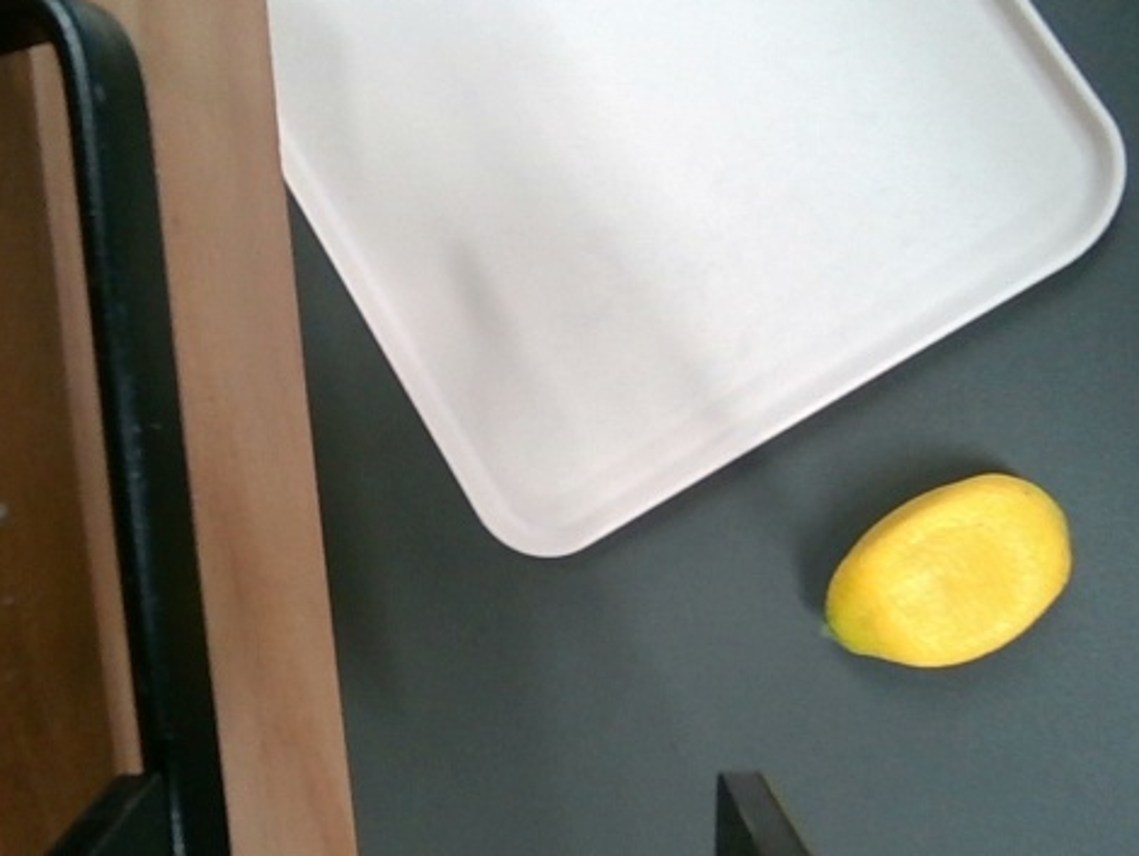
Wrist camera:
Would the yellow lemon at (948,571) go between two walls 14 centimetres apart? Answer yes or no.

Yes

If you measured the yellow lemon at (948,571) with a tape, what would you get along its longest side in centimeters? Round it. Say it as you would aloud.

Eight centimetres

From where this photo was taken, how far away is the yellow lemon at (948,571) in centimeters? Round it. Say it as you would aloud.

Thirty-one centimetres

